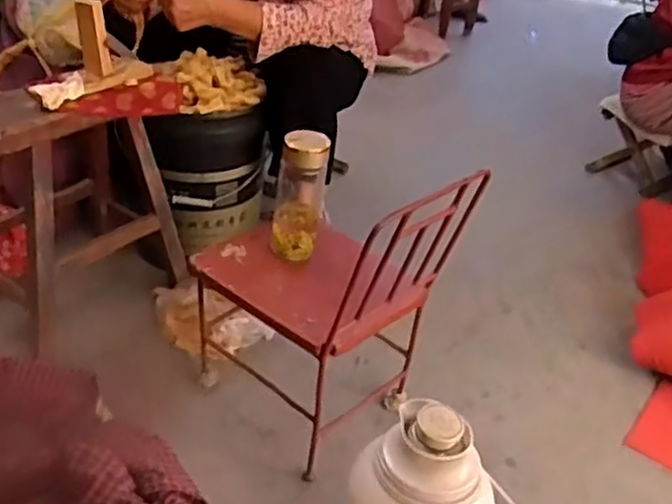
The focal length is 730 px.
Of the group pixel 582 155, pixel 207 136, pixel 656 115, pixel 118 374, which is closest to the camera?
pixel 118 374

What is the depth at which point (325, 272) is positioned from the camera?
1135mm

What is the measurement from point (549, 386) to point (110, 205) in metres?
0.901

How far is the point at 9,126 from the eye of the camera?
1.067 meters

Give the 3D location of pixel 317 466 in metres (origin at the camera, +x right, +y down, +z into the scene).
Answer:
(-0.029, 0.337, 1.146)

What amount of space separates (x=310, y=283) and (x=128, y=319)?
474mm

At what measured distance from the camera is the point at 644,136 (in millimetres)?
2045

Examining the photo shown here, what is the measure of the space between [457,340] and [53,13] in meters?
1.029

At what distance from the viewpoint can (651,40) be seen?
1.887 metres

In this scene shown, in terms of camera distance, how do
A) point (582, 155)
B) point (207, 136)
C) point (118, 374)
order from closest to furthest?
point (118, 374), point (207, 136), point (582, 155)

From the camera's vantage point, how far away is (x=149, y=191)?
1.296 m

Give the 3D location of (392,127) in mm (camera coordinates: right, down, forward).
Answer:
(184, -409, 2416)

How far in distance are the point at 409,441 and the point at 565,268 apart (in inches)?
38.44

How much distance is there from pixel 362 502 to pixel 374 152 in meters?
1.565

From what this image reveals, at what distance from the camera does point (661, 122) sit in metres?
1.950

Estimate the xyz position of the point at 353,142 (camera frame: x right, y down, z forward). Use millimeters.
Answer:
(51, -333, 2236)

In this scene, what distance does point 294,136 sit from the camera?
107.3cm

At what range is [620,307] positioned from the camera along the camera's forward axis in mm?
1513

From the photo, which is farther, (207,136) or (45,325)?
(207,136)

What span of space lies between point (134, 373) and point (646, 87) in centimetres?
143.8

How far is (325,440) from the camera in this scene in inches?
47.01

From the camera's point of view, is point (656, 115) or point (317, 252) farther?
point (656, 115)

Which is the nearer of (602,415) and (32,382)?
(32,382)
